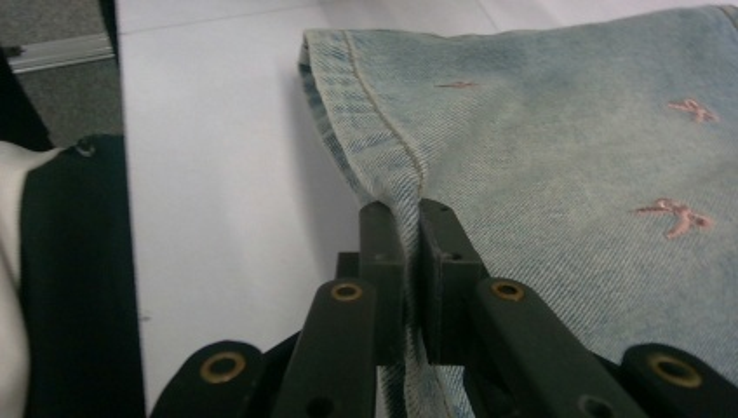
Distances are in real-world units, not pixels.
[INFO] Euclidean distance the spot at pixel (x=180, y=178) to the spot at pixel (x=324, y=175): 6.1 cm
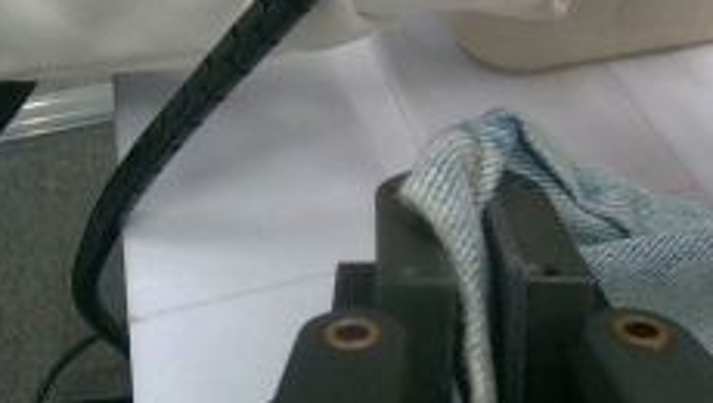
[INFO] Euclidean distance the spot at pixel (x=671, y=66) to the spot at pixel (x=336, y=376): 26.4 cm
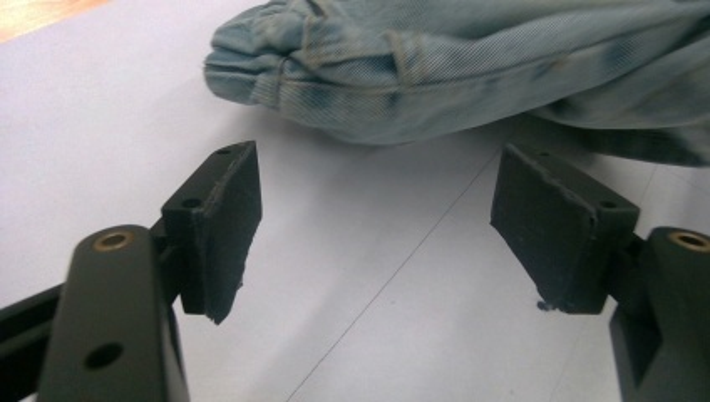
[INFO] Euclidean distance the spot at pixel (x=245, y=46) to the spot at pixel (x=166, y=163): 8.3 cm
